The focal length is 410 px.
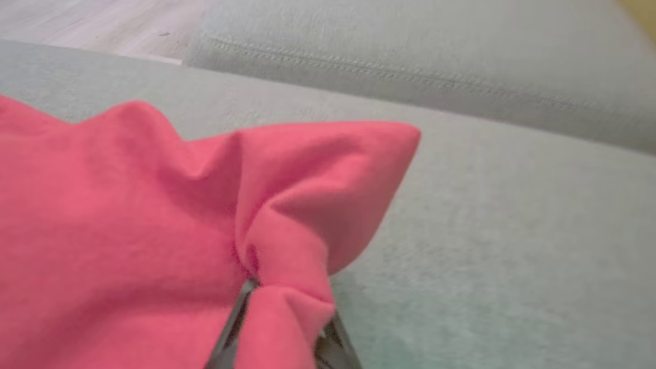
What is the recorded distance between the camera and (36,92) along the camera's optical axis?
243 millimetres

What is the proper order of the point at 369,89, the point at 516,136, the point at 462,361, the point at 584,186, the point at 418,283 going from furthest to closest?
the point at 369,89 > the point at 516,136 > the point at 584,186 > the point at 418,283 > the point at 462,361

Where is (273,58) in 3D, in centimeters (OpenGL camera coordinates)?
(-5.7, 12.7, -43.9)

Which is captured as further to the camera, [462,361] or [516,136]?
[516,136]

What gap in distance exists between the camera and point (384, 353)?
0.13 metres

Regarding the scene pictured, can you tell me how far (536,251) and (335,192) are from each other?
122 millimetres

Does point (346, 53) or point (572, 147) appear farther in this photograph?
point (346, 53)

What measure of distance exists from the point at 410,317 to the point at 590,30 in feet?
1.61

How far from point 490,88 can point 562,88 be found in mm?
66

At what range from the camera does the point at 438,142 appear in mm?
250

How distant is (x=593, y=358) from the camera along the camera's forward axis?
0.14 meters

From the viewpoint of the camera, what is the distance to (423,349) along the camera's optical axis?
13.3 cm

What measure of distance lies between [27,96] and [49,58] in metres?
0.07

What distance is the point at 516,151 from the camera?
0.839 ft

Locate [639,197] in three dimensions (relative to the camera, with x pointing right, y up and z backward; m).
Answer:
(0.164, -0.008, -0.233)

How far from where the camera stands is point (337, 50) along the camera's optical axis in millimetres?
440

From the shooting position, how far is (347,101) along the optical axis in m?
0.29

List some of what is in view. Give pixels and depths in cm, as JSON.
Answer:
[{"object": "grey cushion", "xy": [534, 256], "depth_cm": 17.8}]
